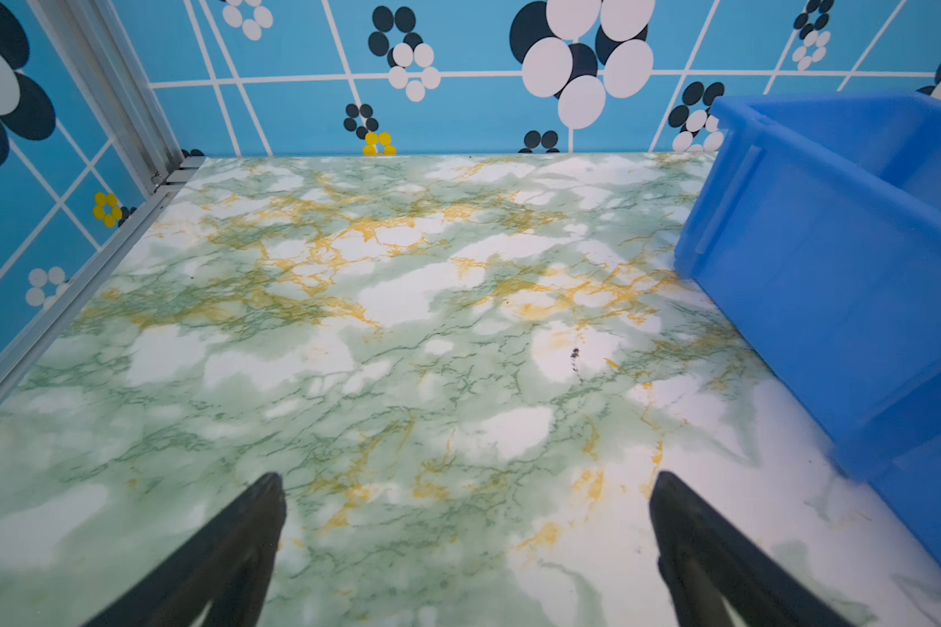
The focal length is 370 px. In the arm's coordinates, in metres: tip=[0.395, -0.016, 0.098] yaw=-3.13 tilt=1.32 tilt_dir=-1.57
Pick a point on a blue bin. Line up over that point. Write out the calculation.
Blue bin: at (826, 246)
Where the gripper would land: (449, 590)
Error right in the picture ≈ 0.189 m
Error up in the picture ≈ 0.115 m
Picture right, in the arm's axes = (cos(yaw), sin(yaw)) = (cos(-3.13), sin(-3.13)) = (-1.000, -0.012)
Picture up, in the arm's axes = (-sin(yaw), cos(yaw)) = (0.012, -1.000)
Move = error right × picture right + error up × picture up = 0.189 × (-1.000, -0.012) + 0.115 × (0.012, -1.000) = (-0.188, -0.117) m
Goal = tip + move = (0.395, -0.016) + (-0.188, -0.117) = (0.207, -0.133) m
Distance to move = √((-0.188)² + (-0.117)²) = 0.221 m
Lined up before moving (within 0.02 m)? 0.221 ≥ 0.02, so no
